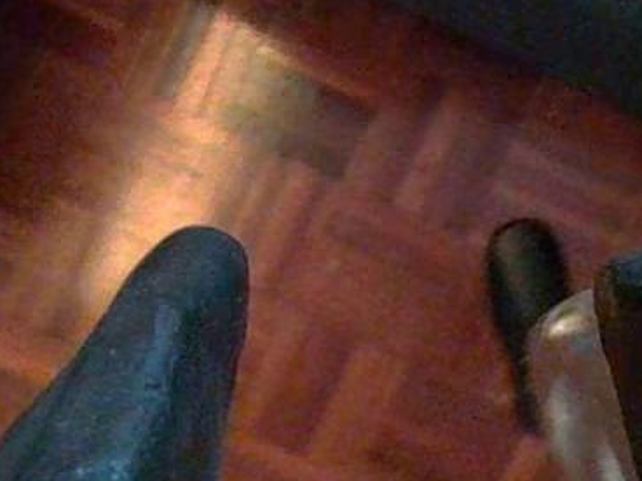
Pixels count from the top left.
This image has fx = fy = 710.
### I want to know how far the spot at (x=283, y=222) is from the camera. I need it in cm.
65.1cm

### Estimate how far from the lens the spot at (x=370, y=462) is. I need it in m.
0.657m

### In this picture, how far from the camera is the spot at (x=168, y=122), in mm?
659mm

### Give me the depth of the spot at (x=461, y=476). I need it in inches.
25.5in

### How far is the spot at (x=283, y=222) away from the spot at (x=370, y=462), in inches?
9.4in

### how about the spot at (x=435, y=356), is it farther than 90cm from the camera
no

